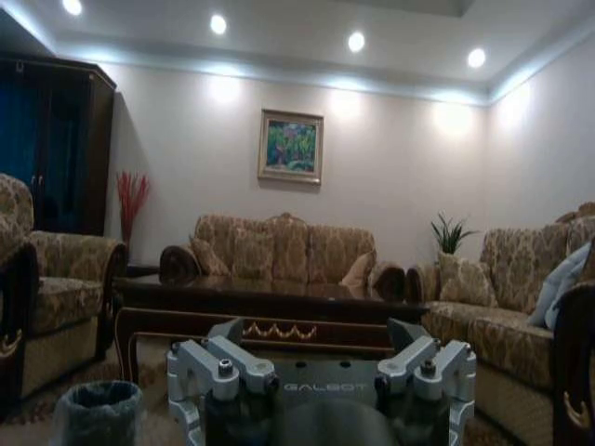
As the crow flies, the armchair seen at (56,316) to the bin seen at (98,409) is 94 centimeters.
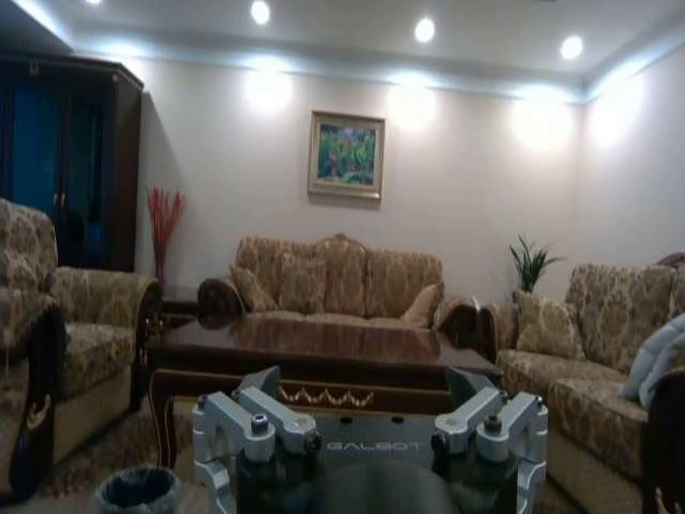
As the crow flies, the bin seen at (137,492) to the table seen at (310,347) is 86 centimeters.
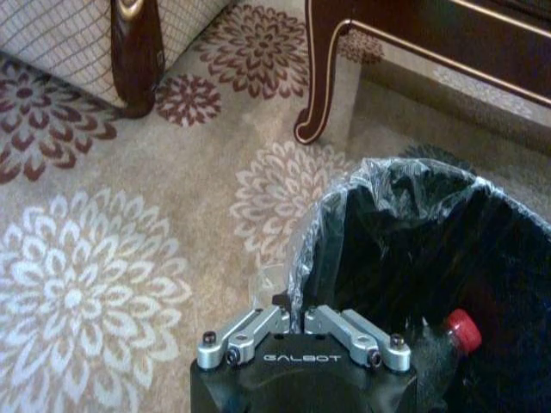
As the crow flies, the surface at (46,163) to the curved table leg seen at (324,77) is 74 centimeters.
